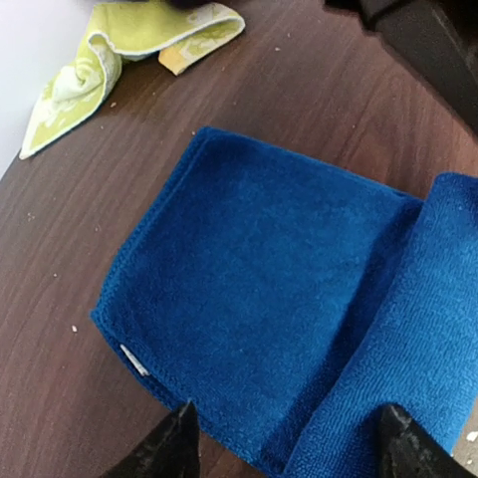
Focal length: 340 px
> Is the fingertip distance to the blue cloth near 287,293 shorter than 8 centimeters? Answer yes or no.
Yes
